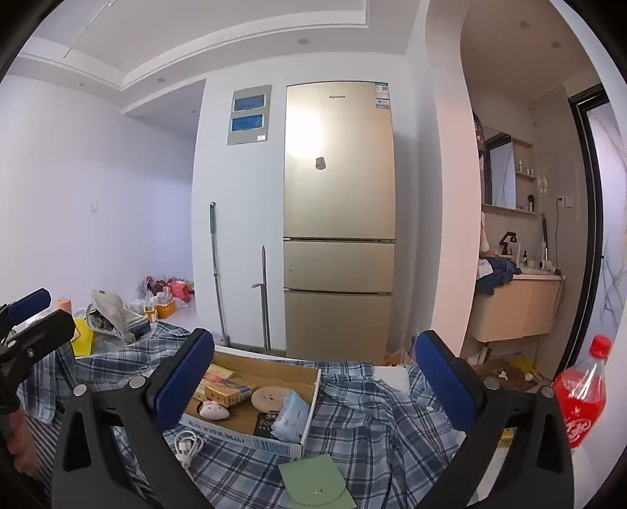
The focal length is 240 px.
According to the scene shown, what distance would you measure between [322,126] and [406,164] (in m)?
0.74

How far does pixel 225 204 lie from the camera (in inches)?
66.70

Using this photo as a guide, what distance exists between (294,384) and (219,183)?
5.422 ft

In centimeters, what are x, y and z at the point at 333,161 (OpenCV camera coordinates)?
(9.7, -46.0, 104.1)

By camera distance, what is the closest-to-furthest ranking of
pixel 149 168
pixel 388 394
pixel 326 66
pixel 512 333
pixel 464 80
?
pixel 388 394
pixel 464 80
pixel 512 333
pixel 326 66
pixel 149 168

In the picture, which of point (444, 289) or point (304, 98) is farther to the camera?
point (444, 289)

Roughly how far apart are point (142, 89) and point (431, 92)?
2596 mm

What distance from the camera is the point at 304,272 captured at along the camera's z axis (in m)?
1.14

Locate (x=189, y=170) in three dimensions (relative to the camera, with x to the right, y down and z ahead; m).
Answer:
(-1.928, -1.420, 3.216)

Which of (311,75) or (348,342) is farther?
(311,75)

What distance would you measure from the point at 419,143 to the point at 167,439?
1783 millimetres

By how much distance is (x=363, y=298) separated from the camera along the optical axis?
1.11 meters

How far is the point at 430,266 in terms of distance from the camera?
4.055 ft

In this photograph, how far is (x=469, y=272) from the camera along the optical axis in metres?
1.07

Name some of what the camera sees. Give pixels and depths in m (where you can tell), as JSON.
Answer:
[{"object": "green pouch", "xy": [318, 480]}, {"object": "light-blue tissue pack", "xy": [290, 417], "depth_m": 0.270}, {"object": "red drink bottle", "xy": [580, 396]}]

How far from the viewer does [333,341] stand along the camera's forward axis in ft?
3.83

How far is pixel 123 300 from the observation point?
222.0 centimetres

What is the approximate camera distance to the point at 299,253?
1131 millimetres
